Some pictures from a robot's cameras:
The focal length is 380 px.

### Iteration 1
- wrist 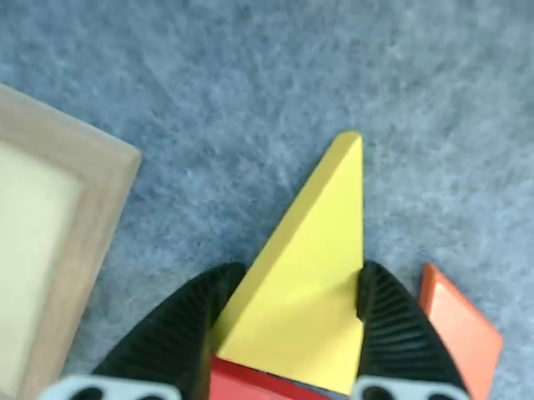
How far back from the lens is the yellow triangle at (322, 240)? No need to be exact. Approximately 102 mm
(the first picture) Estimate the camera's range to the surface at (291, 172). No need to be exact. Approximately 107 mm
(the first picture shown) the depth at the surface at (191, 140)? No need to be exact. Approximately 104 mm

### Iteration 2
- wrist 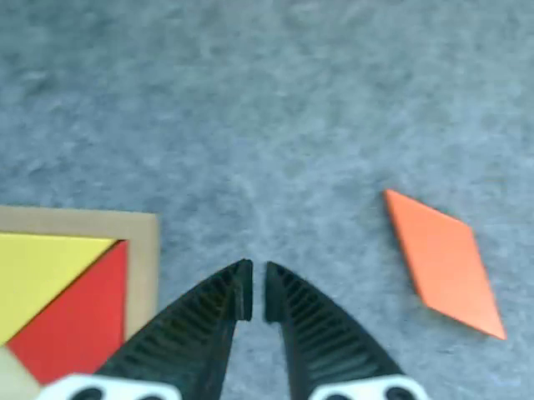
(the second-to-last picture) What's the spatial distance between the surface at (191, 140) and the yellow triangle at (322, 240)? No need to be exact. Approximately 45 mm
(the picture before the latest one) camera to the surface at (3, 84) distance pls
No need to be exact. Approximately 95 mm
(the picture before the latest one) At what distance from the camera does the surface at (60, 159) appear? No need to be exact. Approximately 98 mm
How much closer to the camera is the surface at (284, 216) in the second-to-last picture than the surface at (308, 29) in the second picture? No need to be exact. 48 mm
